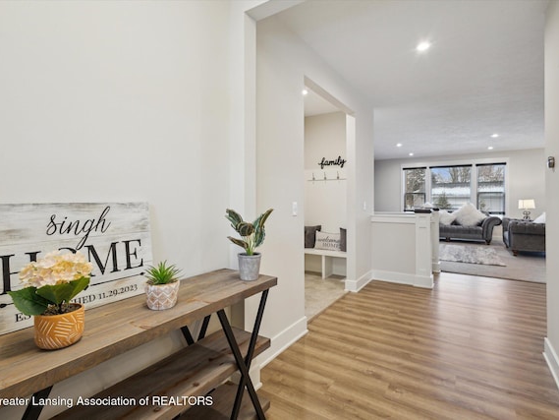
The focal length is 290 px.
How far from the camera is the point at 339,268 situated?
15.4 feet

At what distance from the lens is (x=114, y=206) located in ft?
3.97

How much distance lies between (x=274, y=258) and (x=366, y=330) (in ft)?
3.95

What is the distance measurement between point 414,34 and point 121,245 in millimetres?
2922

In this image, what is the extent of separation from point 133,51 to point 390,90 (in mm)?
3598

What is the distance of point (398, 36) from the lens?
2680 mm

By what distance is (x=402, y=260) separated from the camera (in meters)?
4.25

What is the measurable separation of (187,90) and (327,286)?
10.6ft

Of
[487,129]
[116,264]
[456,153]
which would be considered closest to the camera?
[116,264]

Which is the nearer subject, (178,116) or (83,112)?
(83,112)

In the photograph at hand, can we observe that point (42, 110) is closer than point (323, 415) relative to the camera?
Yes

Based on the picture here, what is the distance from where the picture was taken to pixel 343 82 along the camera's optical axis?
140 inches

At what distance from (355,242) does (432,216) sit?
5.56 feet

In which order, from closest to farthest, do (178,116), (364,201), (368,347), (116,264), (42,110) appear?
1. (42,110)
2. (116,264)
3. (178,116)
4. (368,347)
5. (364,201)

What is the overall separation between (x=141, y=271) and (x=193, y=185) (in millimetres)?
531

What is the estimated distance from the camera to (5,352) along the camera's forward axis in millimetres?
796

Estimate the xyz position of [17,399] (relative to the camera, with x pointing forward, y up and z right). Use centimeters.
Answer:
(68, -46, -63)

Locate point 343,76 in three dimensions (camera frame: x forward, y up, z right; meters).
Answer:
(3.53, 1.61, 0.77)

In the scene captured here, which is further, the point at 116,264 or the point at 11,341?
the point at 116,264

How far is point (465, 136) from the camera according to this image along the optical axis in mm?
6894

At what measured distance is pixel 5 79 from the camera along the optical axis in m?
0.93

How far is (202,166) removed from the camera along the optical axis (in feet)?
5.42

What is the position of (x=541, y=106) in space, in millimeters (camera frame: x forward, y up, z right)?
(4773, 1654, 4206)
